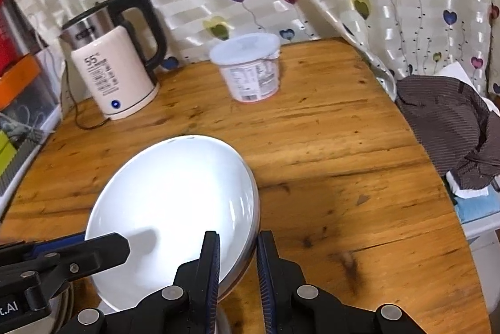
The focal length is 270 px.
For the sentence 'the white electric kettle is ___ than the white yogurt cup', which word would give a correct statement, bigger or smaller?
bigger
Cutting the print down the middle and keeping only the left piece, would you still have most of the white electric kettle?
yes
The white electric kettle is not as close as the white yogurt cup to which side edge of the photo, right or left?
right
